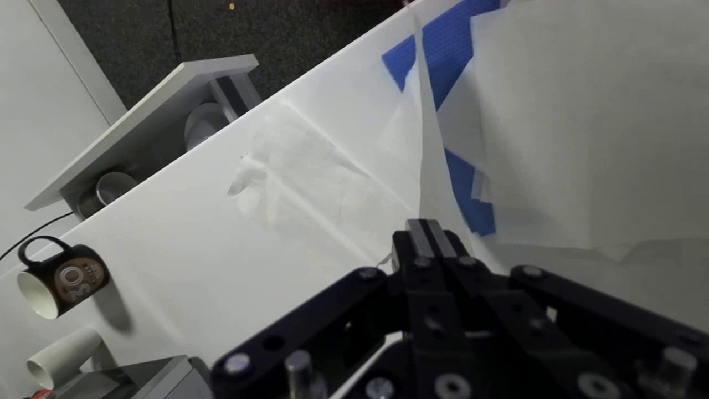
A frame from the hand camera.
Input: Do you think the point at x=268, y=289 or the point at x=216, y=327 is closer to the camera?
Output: The nearer one is the point at x=268, y=289.
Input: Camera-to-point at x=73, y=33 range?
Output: Roughly 165.7 cm from the viewpoint.
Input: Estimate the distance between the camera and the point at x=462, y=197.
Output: 35.6 cm from the camera.
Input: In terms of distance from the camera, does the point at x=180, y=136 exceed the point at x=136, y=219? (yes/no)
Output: yes
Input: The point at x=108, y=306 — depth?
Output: Maybe 69.6 cm.
